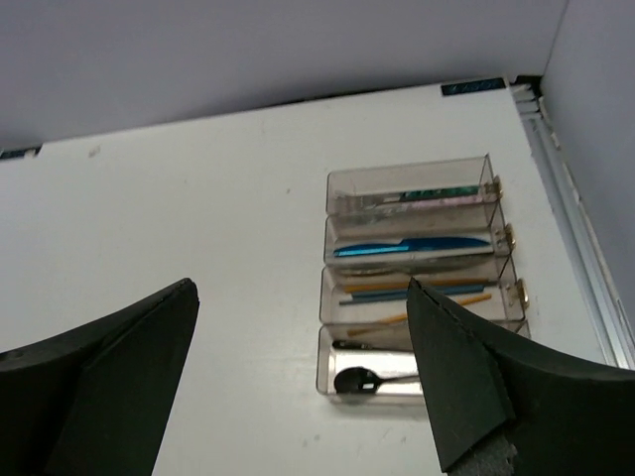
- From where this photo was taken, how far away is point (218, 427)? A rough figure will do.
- 48 centimeters
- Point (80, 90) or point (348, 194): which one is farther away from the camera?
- point (80, 90)
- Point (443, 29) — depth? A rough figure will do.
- 65 centimeters
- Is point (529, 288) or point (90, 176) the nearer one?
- point (529, 288)
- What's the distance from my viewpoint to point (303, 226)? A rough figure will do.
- 61 centimeters
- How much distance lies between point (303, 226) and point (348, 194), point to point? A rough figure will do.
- 9 centimeters
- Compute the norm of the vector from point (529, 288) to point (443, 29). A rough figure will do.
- 45 centimeters
